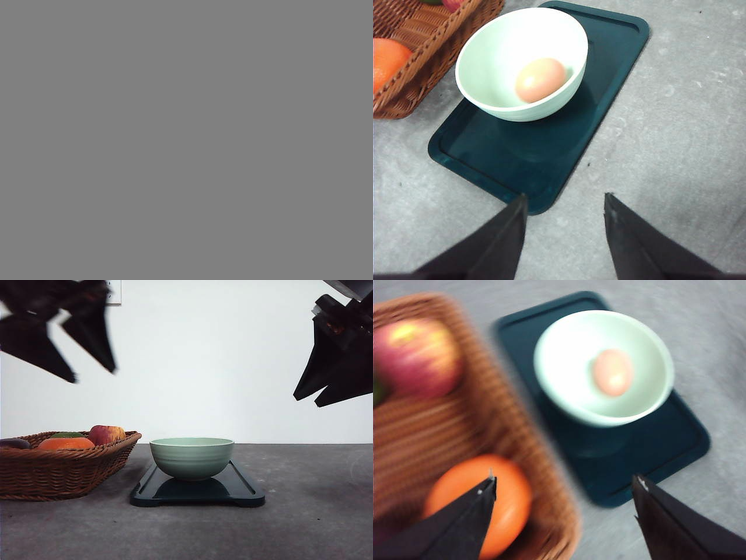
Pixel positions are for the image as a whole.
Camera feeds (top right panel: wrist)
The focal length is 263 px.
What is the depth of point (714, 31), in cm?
30.7
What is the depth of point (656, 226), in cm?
22.3
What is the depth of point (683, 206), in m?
0.227
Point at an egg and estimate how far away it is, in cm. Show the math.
Location: (540, 79)
Opposite edges: (515, 91), (564, 66)
Size in pixels = √((564 − 515)² + (91 − 66)²) = 55 px
Actual size ≈ 5.7 cm
Depth = focal length × actual size ÷ size in pixels = 263 × 5.7 ÷ 55 = 27.3 cm
